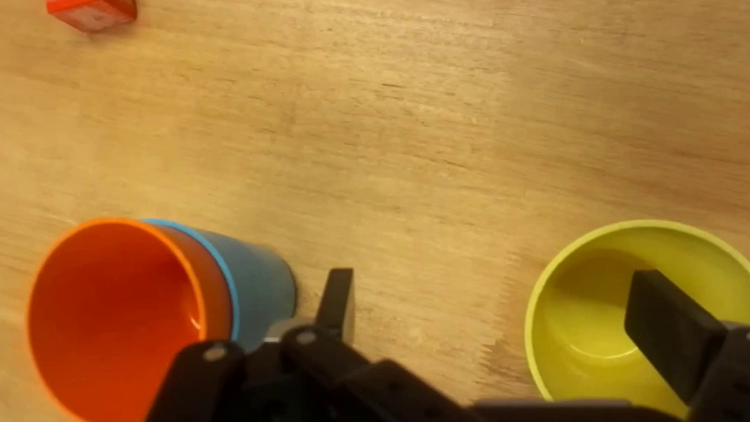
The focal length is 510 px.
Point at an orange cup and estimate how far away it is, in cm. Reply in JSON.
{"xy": [131, 291], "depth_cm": 23.7}
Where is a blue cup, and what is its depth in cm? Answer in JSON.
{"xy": [255, 270], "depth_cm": 22.9}
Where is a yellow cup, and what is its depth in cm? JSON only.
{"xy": [588, 362], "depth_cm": 23.9}
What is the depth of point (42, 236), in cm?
31.7
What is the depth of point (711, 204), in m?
0.238
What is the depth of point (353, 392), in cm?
9.0
